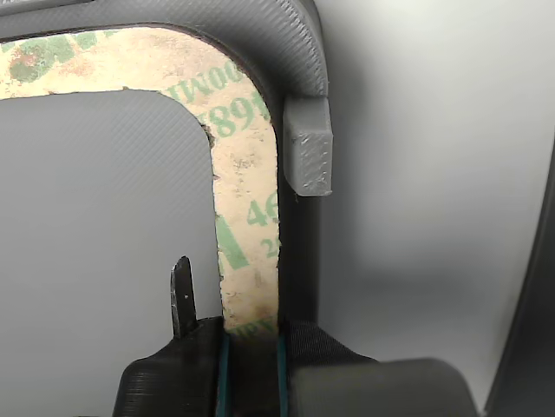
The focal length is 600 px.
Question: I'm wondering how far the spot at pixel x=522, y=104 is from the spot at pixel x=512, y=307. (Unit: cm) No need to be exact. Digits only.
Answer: 8

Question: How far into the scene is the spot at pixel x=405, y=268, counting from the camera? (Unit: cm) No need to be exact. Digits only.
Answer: 20

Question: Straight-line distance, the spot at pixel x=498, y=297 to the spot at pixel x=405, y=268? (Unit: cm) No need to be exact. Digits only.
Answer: 4

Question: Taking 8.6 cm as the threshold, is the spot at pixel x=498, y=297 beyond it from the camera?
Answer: yep

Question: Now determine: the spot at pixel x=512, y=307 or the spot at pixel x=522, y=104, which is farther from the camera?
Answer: spot at pixel x=512, y=307

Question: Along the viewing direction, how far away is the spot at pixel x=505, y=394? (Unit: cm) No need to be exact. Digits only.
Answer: 23

